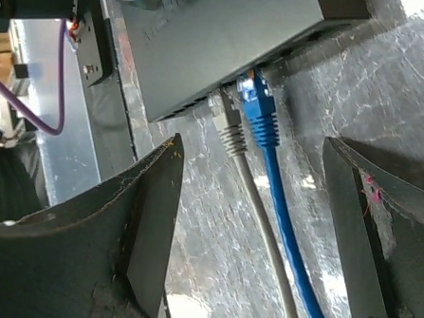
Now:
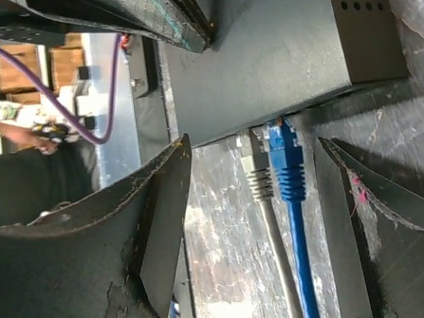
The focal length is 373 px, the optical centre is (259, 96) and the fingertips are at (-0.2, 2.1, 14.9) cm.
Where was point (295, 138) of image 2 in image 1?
[267, 90]
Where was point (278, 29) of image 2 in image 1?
out of view
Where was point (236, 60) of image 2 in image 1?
[208, 21]
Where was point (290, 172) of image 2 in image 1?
[264, 120]
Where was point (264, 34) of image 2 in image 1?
out of view
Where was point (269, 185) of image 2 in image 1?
[242, 140]
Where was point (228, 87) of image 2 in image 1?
[199, 48]
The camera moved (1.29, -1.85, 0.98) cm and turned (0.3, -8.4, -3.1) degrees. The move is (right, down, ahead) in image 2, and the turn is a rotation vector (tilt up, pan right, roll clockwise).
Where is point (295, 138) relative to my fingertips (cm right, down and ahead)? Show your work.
In image 1: (267, 90)
Lens distortion: small
Corrected for the turn = (267, 90) rotated by (-0.3, 8.4, 3.1) degrees = (323, 94)
Shift in y = 94 - 138 = -44 px
Pixels from centre = 94 - 96 = -2 px
Depth = (focal length × move down - pixels from centre × move ahead) / shift = (373 × (-1.85) - (-2) × 0.98) / (-44) = (-690.05 - (-1.96)) / (-44) = -688.09 / (-44) = 15.6 cm
Right of the camera = (x - centre x) × depth / focal length = (295 - 259) × 15.6 / 373 = 1.5 cm
Down from the camera = (y - centre y) × depth / focal length = (138 - 96) × 15.6 / 373 = 1.8 cm
From the fingertips = (right, down, depth) - fingertips = (1.5, 1.8, 15.6) - (-0.2, 2.1, 14.9) = (1.7, -0.3, 0.7) cm
Is that point where the fingertips would close? maybe
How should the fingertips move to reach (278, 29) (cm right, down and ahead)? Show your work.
In image 1: out of view, so can't triangulate
Depth by eye ≈ 13.0 cm
Right of the camera = (x - centre x) × depth / focal length = (278 - 259) × 13.0 / 373 = 0.7 cm
Down from the camera = (y - centre y) × depth / focal length = (29 - 96) × 13.0 / 373 = -2.3 cm
From the fingertips = (right, down, depth) - fingertips = (0.7, -2.3, 13.0) - (-0.2, 2.1, 14.9) = (0.9, -4.4, -1.9) cm
Is that point where the fingertips would close? no
